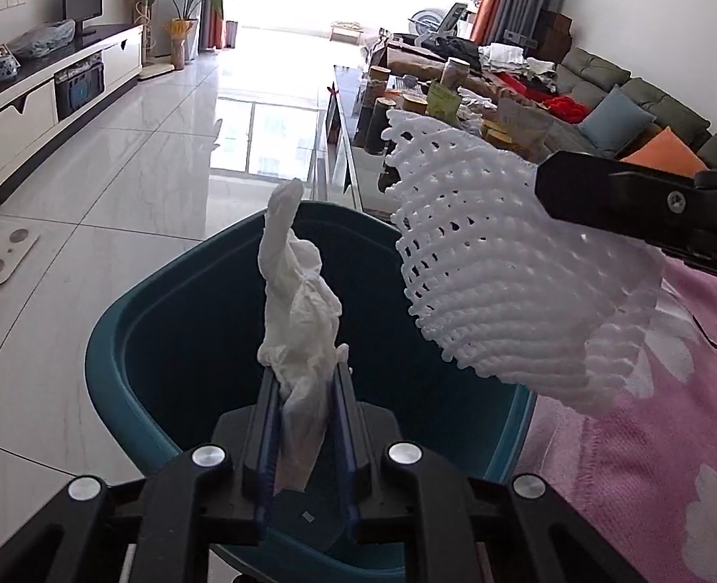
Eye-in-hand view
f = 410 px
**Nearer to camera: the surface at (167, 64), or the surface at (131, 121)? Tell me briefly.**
The surface at (131, 121) is in front.

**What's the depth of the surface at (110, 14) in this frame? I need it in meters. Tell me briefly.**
Depth: 1.84 m.

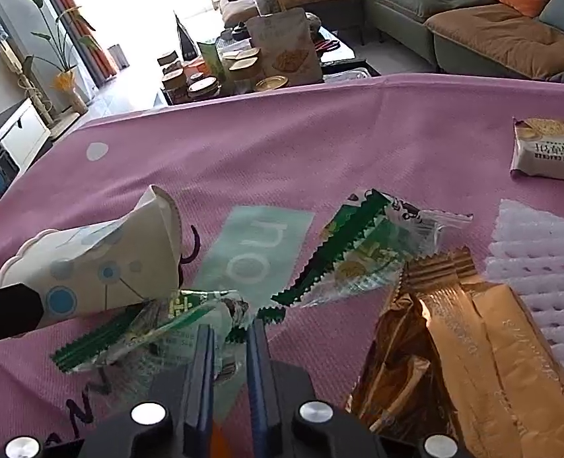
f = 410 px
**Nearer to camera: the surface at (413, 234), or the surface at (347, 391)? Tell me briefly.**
The surface at (347, 391) is in front.

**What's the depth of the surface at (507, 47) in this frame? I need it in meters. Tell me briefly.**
Depth: 1.00 m.

